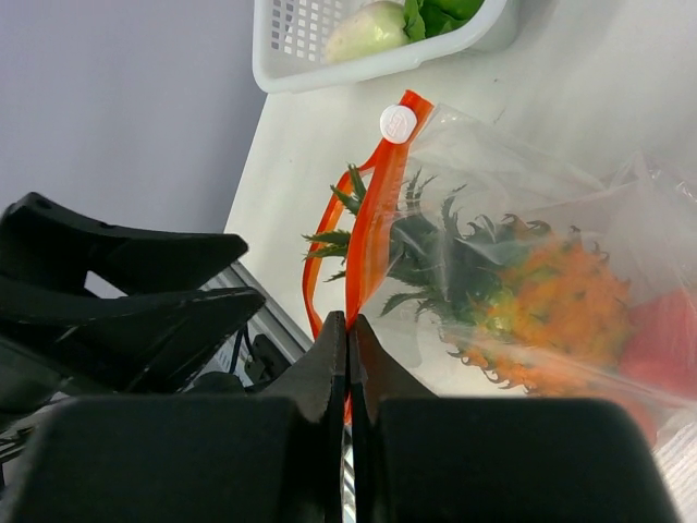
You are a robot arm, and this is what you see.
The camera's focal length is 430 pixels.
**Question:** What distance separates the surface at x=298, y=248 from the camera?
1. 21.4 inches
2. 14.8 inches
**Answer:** 1.

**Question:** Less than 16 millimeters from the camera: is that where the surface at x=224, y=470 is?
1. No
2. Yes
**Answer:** 1.

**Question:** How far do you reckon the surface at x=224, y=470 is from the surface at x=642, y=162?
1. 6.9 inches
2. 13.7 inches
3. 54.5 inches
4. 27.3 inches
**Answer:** 2.

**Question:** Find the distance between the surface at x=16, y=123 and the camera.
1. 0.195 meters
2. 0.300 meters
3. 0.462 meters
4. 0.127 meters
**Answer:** 3.

